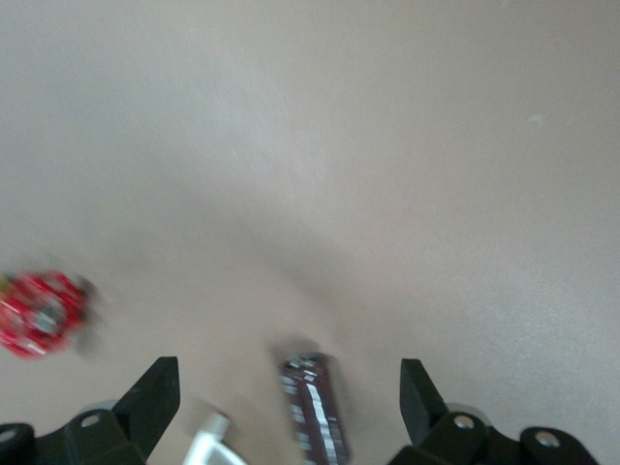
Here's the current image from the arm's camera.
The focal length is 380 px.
**Tell me if the capacitor at pixel (x=315, y=407) is further right than the fingers.**
Yes

**Give me the range from the camera to the capacitor at pixel (x=315, y=407). Round it. Say it as you would aloud.**
Twenty-one centimetres

**Using the camera on the wrist, should the hand be nudged up or down to point right at the capacitor at pixel (x=315, y=407)?**
Down

